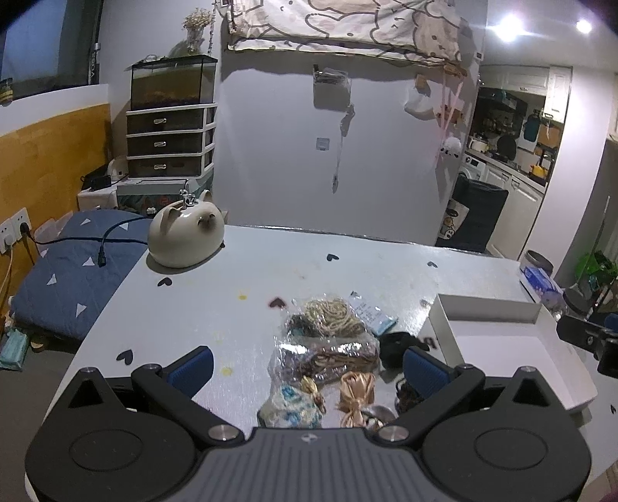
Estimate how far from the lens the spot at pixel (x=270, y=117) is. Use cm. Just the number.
106.8
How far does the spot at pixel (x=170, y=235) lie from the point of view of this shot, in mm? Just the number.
493
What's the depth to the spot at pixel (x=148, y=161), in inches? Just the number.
36.5
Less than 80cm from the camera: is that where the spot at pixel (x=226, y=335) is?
Yes.
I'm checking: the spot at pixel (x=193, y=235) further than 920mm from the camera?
No.
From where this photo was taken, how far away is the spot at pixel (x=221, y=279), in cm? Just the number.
52.8
